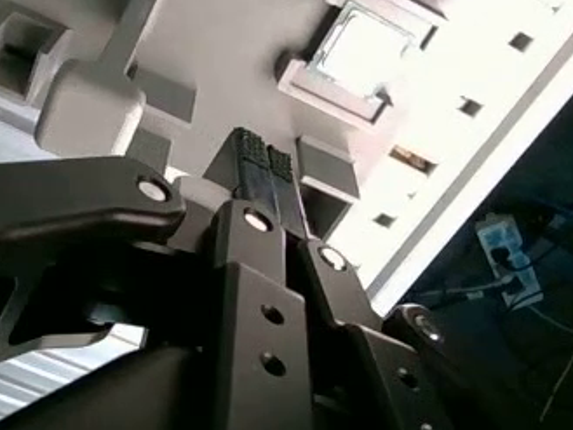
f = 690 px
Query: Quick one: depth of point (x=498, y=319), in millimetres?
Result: 1536
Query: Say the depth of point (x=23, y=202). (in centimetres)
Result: 9.3
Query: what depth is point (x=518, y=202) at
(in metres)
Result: 1.383
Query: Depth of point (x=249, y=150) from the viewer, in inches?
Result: 6.5
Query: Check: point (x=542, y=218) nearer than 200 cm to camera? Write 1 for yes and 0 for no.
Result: 1
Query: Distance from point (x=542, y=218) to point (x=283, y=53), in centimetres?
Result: 116.1
